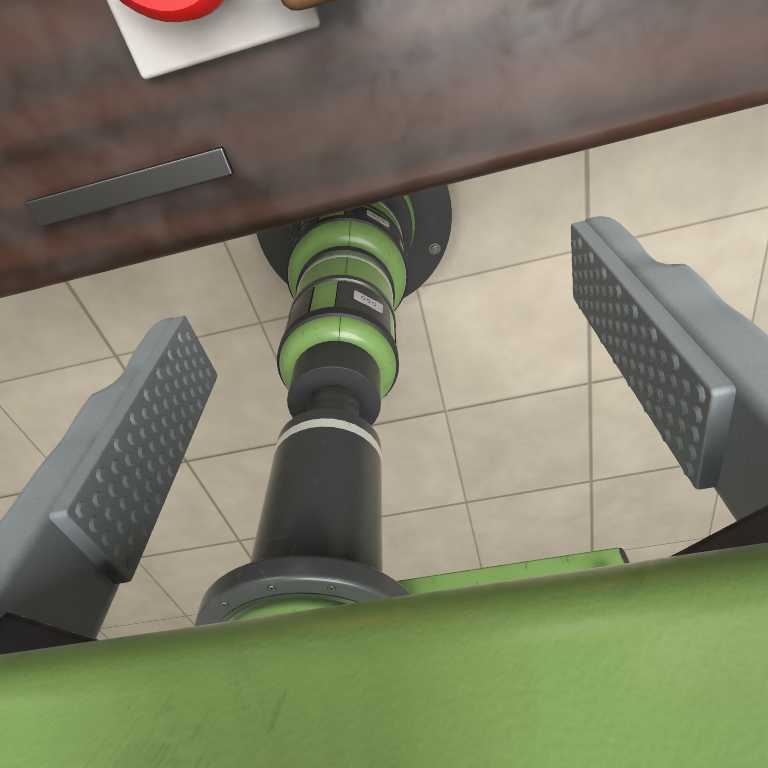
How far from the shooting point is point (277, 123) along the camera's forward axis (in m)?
0.362

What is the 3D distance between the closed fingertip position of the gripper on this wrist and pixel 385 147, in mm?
271

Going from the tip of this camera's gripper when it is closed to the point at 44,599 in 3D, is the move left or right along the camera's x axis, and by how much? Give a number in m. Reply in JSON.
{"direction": "left", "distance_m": 0.054}

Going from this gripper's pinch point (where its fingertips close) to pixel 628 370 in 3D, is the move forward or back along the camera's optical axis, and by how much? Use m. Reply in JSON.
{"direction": "back", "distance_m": 0.035}

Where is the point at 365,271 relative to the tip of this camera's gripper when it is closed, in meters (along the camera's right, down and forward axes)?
(-0.025, -0.143, 0.617)

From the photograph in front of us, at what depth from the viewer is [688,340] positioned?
8.5 cm

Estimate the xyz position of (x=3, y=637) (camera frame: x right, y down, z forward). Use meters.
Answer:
(-0.055, 0.036, 0.075)

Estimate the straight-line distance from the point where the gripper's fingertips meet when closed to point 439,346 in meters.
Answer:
1.218

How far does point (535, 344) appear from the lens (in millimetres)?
1351

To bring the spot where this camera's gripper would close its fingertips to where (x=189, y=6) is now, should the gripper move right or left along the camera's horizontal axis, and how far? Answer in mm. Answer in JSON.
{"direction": "left", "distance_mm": 97}

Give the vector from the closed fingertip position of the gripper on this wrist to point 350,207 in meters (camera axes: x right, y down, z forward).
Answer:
(-0.024, -0.115, 0.258)

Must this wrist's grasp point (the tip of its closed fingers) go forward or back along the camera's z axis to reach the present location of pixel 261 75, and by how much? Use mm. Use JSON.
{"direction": "forward", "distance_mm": 200}

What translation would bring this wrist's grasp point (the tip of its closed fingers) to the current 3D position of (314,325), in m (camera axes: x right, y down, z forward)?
(-0.083, -0.050, 0.490)

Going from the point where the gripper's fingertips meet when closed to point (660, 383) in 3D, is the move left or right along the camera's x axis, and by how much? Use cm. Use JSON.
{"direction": "right", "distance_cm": 5.1}

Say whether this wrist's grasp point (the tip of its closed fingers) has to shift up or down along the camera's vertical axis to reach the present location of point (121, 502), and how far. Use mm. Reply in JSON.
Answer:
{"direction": "down", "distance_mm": 45}

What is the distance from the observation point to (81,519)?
93mm

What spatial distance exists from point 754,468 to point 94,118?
0.427 m

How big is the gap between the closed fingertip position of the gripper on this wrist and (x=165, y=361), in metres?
0.057

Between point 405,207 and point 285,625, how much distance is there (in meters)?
1.046

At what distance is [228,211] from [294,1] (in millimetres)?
174
